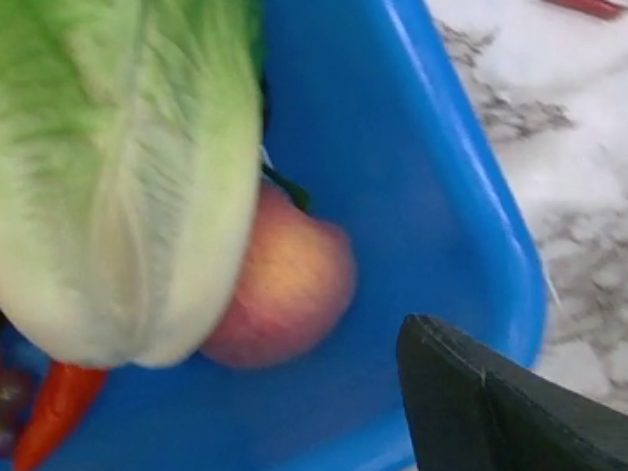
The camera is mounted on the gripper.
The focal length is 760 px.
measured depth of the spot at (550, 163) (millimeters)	368
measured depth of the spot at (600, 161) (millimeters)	374
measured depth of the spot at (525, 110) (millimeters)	367
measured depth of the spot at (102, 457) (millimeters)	274
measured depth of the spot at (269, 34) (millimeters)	283
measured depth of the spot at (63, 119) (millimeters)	191
